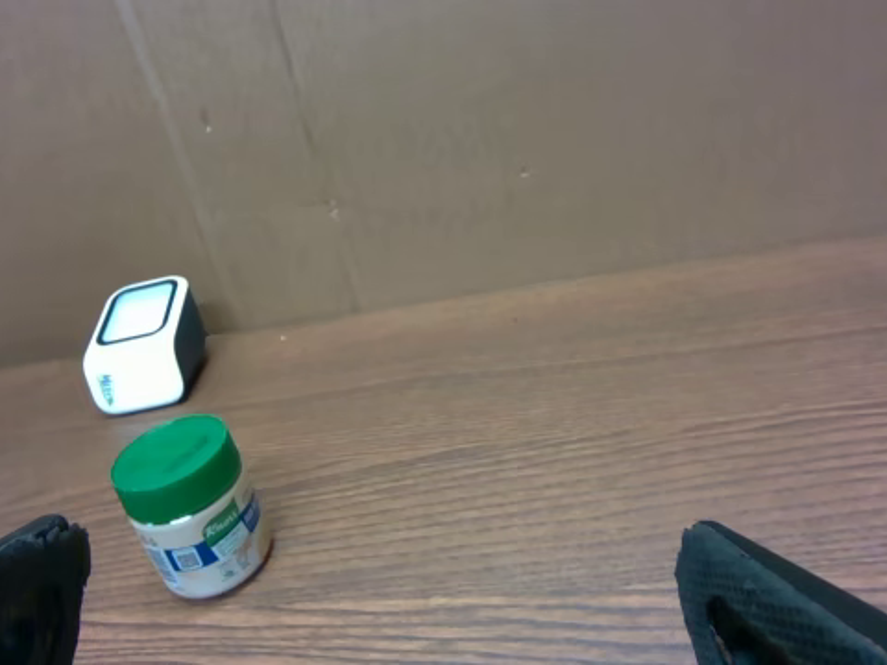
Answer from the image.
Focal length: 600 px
How far do I shift left or right to line up with the green-lidded jar at (180, 479)? A rough figure will do. Answer in a sentence.
My estimate is 4 in left.
How far ahead of your fingertips is the green-lidded jar at (180, 479), counting only the way the gripper faces? A rough figure will do. Tell me briefly.
7 in from the fingertips.
